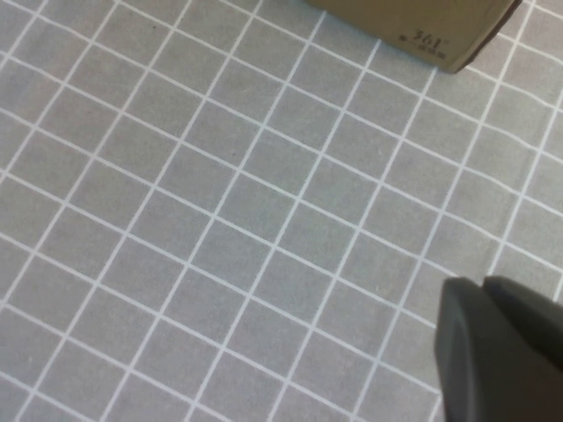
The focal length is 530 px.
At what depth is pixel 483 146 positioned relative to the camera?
15.75 inches

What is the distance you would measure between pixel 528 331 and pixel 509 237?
332 mm

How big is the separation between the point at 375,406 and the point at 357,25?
0.28 meters

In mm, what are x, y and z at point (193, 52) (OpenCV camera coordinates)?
(-61, -126, 406)

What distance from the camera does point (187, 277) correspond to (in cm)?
36.6

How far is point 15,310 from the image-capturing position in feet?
1.17

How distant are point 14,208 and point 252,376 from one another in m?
0.20

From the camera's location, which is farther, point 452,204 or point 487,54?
point 487,54

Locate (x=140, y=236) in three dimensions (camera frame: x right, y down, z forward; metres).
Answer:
(-0.093, 0.014, 0.371)

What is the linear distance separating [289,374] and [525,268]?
0.18 meters

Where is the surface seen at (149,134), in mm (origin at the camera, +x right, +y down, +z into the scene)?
(-91, -61, 389)

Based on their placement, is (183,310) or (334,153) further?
(334,153)

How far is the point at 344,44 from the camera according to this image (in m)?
0.41

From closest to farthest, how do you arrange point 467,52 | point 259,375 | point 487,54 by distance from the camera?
point 259,375, point 467,52, point 487,54

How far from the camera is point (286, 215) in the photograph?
14.96 inches

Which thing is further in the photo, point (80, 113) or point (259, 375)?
point (80, 113)

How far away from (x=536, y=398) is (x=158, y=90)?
38.4cm

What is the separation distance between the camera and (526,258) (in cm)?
38.1

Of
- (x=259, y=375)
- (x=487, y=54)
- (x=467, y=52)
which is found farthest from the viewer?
(x=487, y=54)

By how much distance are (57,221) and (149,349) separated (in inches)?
4.34

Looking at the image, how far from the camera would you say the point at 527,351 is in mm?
65

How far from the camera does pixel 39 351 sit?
35.0 centimetres

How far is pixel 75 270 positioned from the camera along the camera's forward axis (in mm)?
364
